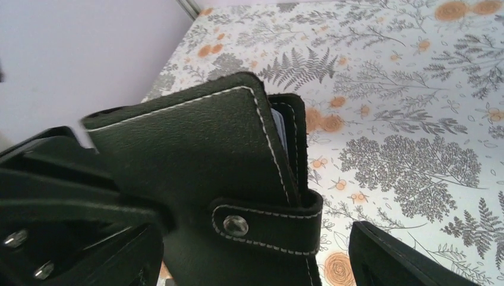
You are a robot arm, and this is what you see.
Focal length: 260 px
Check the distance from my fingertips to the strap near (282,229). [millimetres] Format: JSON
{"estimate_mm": 12}

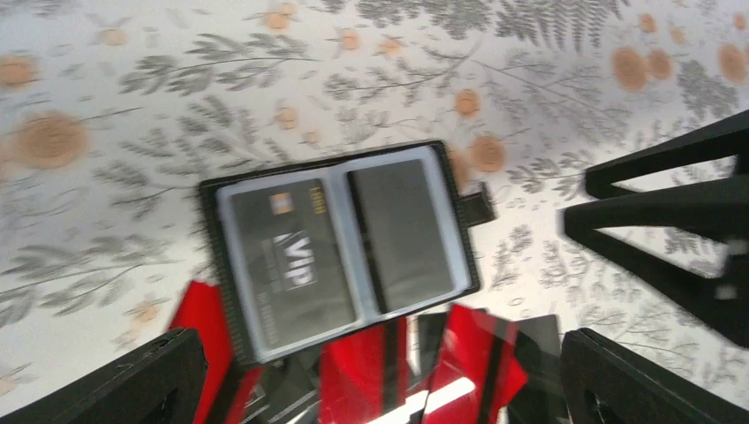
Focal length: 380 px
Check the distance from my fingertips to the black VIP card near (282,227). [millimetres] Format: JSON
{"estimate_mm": 132}

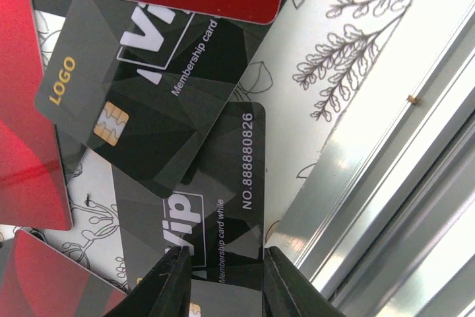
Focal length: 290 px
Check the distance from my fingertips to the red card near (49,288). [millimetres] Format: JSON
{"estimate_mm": 82}

